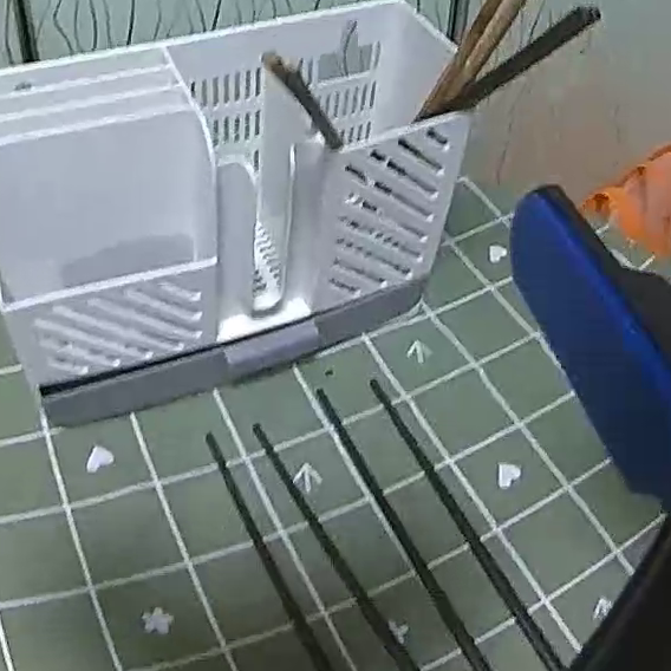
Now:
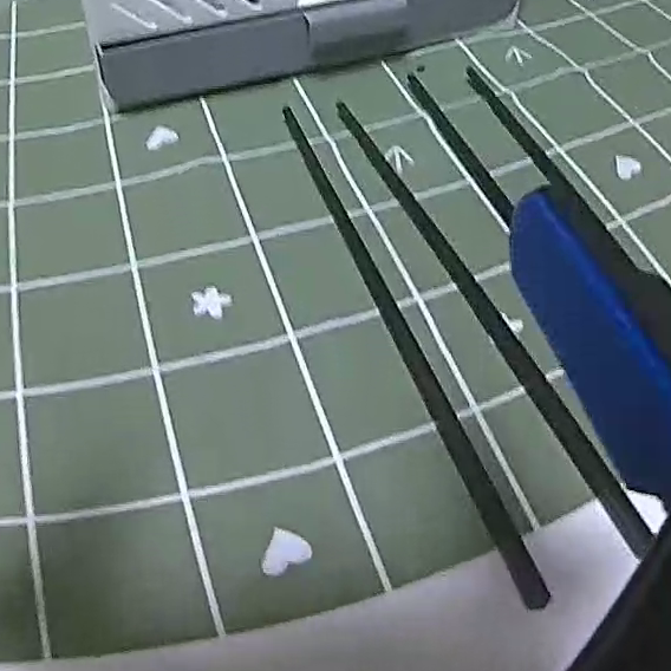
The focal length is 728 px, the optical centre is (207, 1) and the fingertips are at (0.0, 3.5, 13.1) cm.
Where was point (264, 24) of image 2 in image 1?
[186, 361]
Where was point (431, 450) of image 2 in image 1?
out of view
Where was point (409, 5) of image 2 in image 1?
[320, 332]
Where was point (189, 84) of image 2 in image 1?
[120, 407]
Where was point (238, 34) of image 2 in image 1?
[163, 372]
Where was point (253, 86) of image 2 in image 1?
[177, 401]
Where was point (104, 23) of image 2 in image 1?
[41, 373]
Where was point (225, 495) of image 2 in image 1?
out of view
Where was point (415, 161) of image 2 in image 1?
[322, 479]
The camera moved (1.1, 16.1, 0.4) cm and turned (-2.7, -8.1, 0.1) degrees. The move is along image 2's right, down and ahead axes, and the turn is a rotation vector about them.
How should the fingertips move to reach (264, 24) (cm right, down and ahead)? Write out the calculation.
In image 1: (186, 361)
Lens distortion: too large to triangulate
Depth by eye ≈ 35.1 cm
Right of the camera = (x - centre x) * depth / focal length = (264 - 207) * 35.1 / 728 = 2.7 cm
Down from the camera = (y - centre y) * depth / focal length = (24 - 1) * 35.1 / 728 = 1.1 cm
Offset = (right, down, depth) - fingertips = (2.7, 1.1, 35.1) - (0.0, 3.5, 13.1) = (2.7, -2.4, 22.0) cm
Between the fingers? no
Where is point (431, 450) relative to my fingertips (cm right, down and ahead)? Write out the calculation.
In image 1: out of view, so can't triangulate
Depth by eye ≈ 19.0 cm
Right of the camera ≈ 7.1 cm
Down from the camera ≈ 14.2 cm
Offset = (right, down, depth) - fingertips = (7.1, 14.2, 19.0) - (0.0, 3.5, 13.1) = (7.1, 10.7, 5.9) cm
Between the fingers? no
